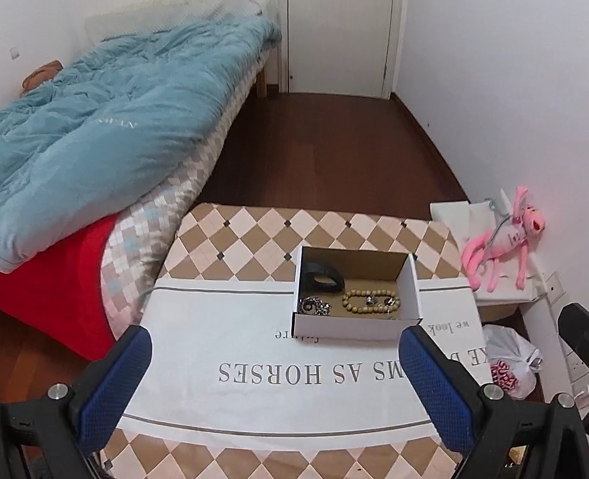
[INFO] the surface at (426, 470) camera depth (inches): 11.3
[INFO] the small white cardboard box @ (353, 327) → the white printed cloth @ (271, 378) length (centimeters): 13.2
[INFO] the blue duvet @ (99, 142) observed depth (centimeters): 49.4
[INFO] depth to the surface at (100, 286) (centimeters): 45.7
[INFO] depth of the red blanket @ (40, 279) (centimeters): 45.5
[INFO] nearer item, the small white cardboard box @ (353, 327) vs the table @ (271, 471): table
